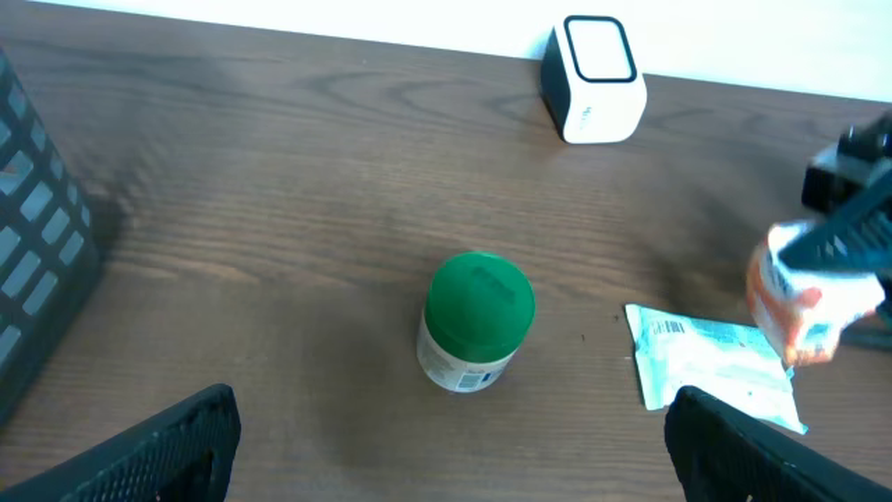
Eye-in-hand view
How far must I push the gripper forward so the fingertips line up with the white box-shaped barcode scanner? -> roughly 41.7cm
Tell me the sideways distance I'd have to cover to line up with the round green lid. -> right: 1.9cm
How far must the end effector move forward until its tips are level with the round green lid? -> roughly 16.0cm
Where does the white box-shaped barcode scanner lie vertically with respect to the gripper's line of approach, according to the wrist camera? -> up: 2.5cm
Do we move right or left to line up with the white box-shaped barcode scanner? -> right
